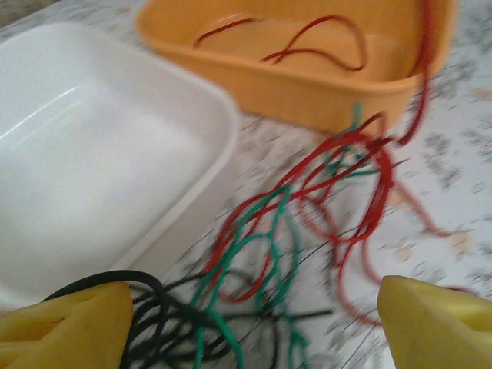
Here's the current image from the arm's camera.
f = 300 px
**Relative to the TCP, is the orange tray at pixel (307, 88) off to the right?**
yes

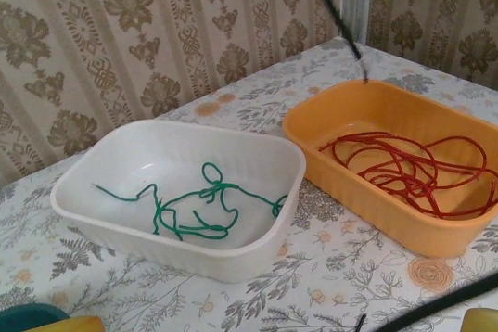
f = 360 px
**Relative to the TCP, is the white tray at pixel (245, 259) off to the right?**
no

